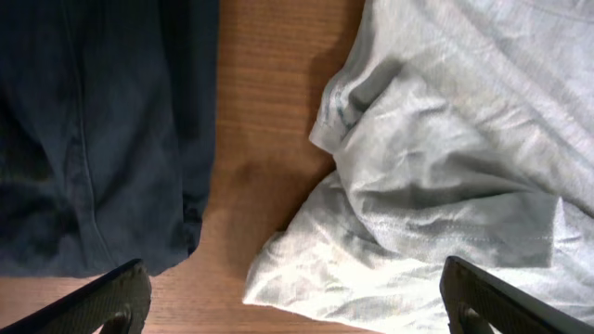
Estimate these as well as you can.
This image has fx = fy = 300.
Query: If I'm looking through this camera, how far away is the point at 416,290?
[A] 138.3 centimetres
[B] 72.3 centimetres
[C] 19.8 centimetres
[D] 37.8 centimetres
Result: [C]
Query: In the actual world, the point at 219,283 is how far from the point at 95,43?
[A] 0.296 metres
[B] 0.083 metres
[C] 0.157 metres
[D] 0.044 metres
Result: [C]
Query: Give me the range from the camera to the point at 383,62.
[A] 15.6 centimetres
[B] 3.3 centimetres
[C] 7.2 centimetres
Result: [A]
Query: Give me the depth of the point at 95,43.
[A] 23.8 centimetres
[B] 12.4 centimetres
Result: [B]
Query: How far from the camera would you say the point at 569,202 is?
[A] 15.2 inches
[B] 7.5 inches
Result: [B]
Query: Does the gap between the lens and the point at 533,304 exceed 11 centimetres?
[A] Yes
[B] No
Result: [B]
